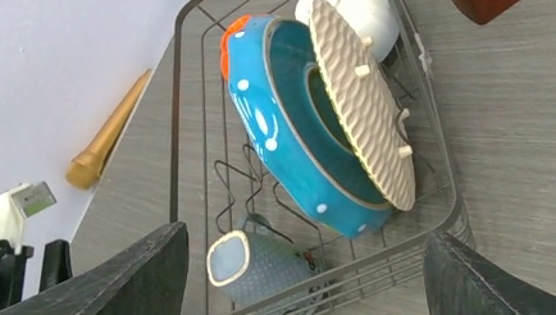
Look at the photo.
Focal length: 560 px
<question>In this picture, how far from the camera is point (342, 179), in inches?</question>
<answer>Looks like 14.7 inches.</answer>
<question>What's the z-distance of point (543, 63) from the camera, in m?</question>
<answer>Approximately 0.463 metres.</answer>
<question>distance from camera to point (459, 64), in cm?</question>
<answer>Approximately 51.9 centimetres.</answer>
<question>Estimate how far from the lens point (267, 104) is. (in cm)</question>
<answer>Estimated at 36.4 centimetres.</answer>
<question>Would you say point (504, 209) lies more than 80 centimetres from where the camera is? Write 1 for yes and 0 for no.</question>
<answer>0</answer>
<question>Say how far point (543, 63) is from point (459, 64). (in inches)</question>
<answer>roughly 3.1 inches</answer>
